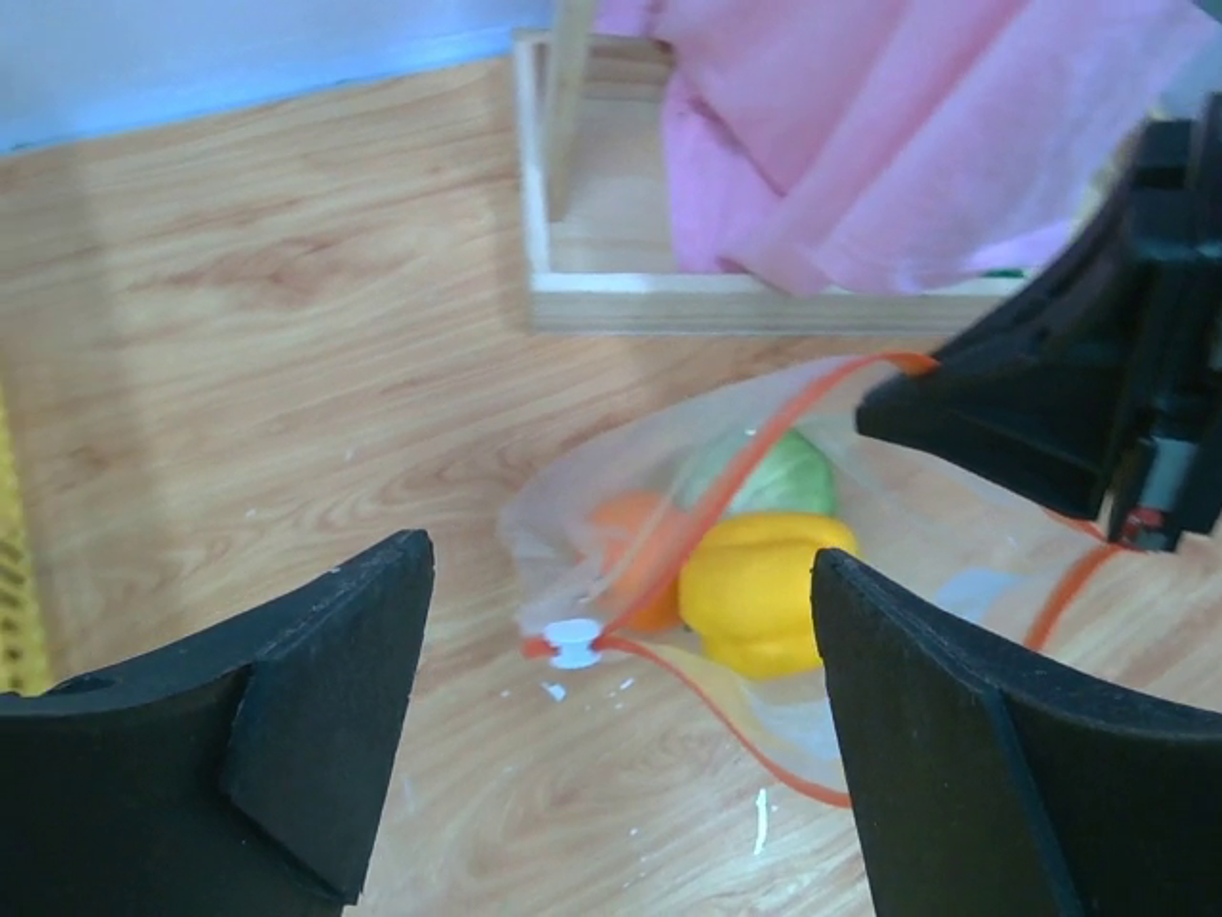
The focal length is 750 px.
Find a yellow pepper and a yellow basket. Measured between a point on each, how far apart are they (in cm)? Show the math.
Yellow pepper: pixel (745, 581), depth ≈ 33.3 cm
Yellow basket: pixel (23, 639), depth ≈ 36.2 cm
Offset across the image ≈ 35.1 cm
Depth offset = 36.2 − 33.3 = 2.9 cm
Straight-line distance = √(offset across the image² + depth offset²) = √(35.1² + 2.9²) = 35.2 cm
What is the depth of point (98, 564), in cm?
41.0
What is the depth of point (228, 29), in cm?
51.4
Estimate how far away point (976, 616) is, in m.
0.488
